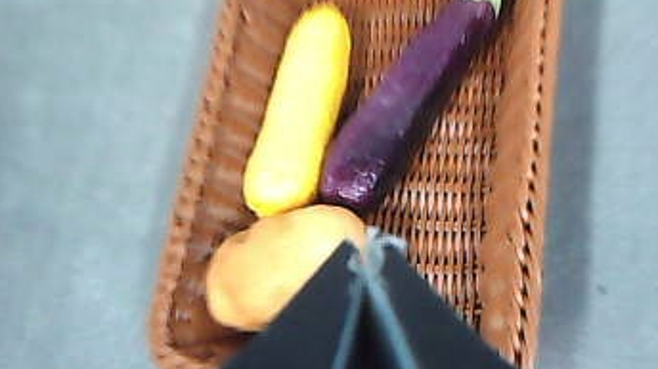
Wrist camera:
Which piece, left or right, would the glossy dark purple eggplant land in if the picture were sliced top to bottom at a point between the glossy dark purple eggplant and the potato?
Answer:
right
To keep a tool well away from the glossy dark purple eggplant, on which side of the potato should it wait, right or left in the image?
Answer:
left
